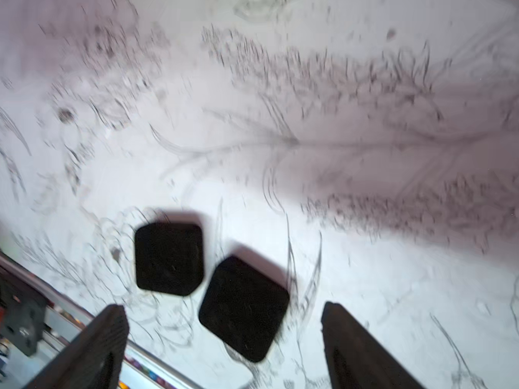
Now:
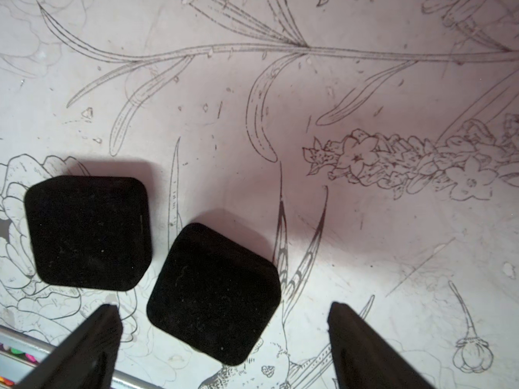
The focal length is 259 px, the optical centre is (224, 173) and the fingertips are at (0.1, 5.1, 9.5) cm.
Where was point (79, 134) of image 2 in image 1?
[165, 196]
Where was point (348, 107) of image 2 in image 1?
[328, 177]
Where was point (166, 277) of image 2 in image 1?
[210, 289]
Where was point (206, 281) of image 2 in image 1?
[235, 292]
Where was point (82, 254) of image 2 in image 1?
[162, 269]
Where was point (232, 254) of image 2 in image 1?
[253, 276]
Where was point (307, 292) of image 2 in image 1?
[315, 316]
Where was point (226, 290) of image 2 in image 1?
[248, 301]
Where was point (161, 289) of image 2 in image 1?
[207, 296]
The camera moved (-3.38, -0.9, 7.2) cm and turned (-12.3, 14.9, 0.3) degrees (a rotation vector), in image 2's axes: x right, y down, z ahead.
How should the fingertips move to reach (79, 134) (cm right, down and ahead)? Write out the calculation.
In image 1: (165, 196)
Lens distortion: small
Without the rotation = (165, 196) rotated by (12.3, -14.9, -0.3) degrees = (87, 140)
Shift in x = 87 - 79 = 8 px, too small to triangulate
Depth ~ 14.2 cm
Right of the camera = (x - centre x) * depth / focal length = (79 - 224) * 14.2 / 259 = -7.9 cm
Down from the camera = (y - centre y) * depth / focal length = (134 - 173) * 14.2 / 259 = -2.1 cm
From the fingertips = (right, down, depth) - fingertips = (-7.9, -2.1, 14.2) - (0.1, 5.1, 9.5) = (-8.0, -7.2, 4.7) cm
Between the fingers? no
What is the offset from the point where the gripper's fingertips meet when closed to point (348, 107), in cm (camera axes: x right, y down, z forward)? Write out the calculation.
In image 1: (328, 177)
Lens distortion: small
Without the rotation = (328, 177) rotated by (12.3, -14.9, -0.3) degrees = (257, 122)
Shift in x = 257 - 348 = -91 px
Pixels from centre = 257 - 224 = 33 px
Depth = (focal length * move right - pixels from centre * move ahead) / shift = (259 * (-3.38) - 33 * 7.2) / (-91) = (-875.42 - 237.6) / (-91) = -1113.02 / (-91) = 12.2 cm
Right of the camera ~ 5.9 cm
Down from the camera ~ -2.9 cm
From the fingertips = (right, down, depth) - fingertips = (5.9, -2.9, 12.2) - (0.1, 5.1, 9.5) = (5.8, -8.0, 2.7) cm
Between the fingers? no
